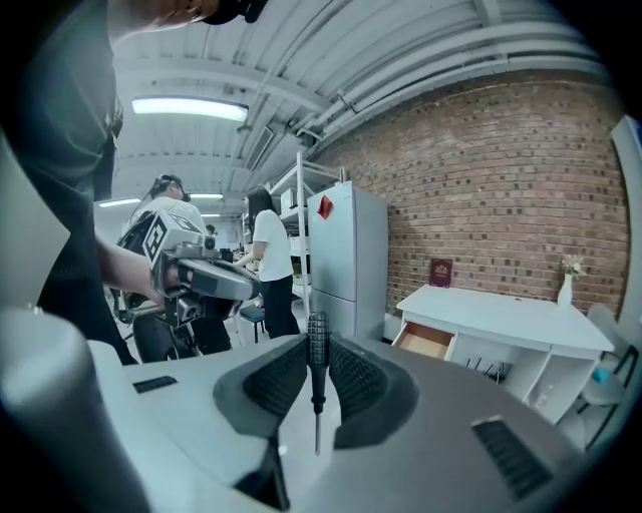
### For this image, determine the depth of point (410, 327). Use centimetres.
Roughly 80.6 centimetres from the viewpoint.

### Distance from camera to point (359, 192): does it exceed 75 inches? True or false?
false

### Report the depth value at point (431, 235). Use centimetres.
That's 108.2 centimetres.

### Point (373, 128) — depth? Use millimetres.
Maybe 1323 millimetres.

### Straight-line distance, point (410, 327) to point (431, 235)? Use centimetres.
Approximately 75.8 centimetres.

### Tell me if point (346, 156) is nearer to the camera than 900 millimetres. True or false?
false

